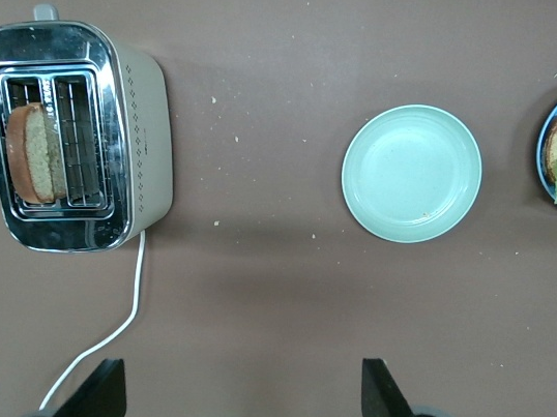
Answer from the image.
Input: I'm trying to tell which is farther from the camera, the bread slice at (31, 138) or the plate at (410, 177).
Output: The plate.
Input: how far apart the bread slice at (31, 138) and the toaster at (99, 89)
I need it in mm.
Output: 83 millimeters.
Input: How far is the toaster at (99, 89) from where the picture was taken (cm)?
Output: 41.6 centimeters.
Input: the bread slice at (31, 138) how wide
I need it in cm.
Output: 5.5 centimeters.
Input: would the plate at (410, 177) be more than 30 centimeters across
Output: No.
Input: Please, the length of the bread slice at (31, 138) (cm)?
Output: 10.0 centimeters.
